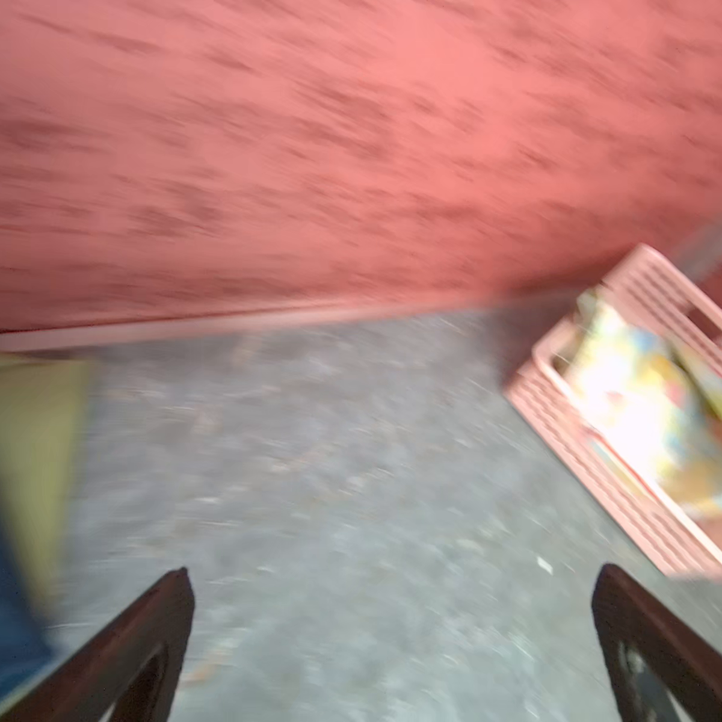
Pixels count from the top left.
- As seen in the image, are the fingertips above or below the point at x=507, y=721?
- above
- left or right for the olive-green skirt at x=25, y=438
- left
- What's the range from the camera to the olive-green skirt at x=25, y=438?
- 282 mm
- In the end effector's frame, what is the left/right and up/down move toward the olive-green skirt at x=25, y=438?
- 255 mm to the left, 86 mm down
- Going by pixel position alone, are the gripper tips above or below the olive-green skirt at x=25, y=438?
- below
